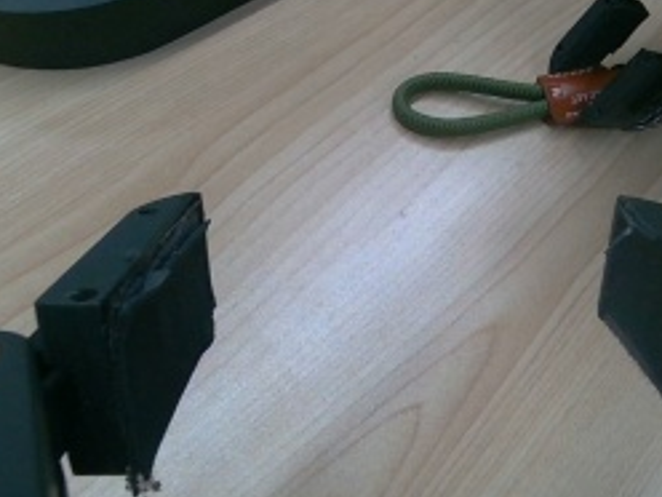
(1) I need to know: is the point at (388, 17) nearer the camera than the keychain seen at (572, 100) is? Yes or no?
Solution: No
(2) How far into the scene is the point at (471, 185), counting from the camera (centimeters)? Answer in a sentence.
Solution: In camera coordinates, the point at (471, 185) has a depth of 22.8 centimeters.
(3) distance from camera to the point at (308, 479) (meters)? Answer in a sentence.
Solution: The point at (308, 479) lies at roughly 0.176 meters from the camera.
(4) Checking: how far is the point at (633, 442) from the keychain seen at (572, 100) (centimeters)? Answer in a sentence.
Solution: The Euclidean distance from the point at (633, 442) to the keychain seen at (572, 100) measures 13.6 centimeters.
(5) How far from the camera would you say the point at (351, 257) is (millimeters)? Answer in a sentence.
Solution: Seen from the camera, the point at (351, 257) lies at a depth of 212 millimeters.
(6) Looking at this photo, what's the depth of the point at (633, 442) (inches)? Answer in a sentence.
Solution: The point at (633, 442) is at a depth of 7.1 inches.
